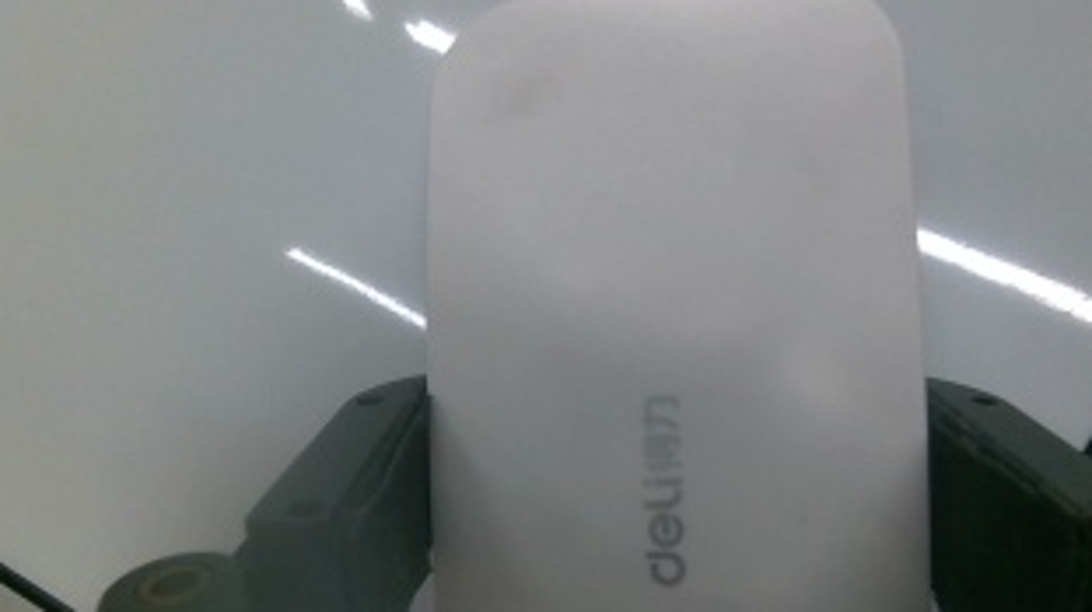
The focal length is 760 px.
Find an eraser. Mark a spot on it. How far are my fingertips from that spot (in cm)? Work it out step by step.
Where the fingertips would meet: at (657, 424), depth ≈ 11.2 cm
Eraser: at (670, 365), depth ≈ 8.9 cm
Forward = object depth − fingertip depth = 8.9 − 11.2 = -2.3 cm
Right of the fingertips ≈ 0.0 cm
Down from the fingertips ≈ -0.8 cm
Distance = √(forward² + right² + down²) = √((-2.3)² + 0.0² + (-0.8)²) = 2.4 cm
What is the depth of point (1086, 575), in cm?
6.6
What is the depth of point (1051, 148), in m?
0.11
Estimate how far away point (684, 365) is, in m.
0.09
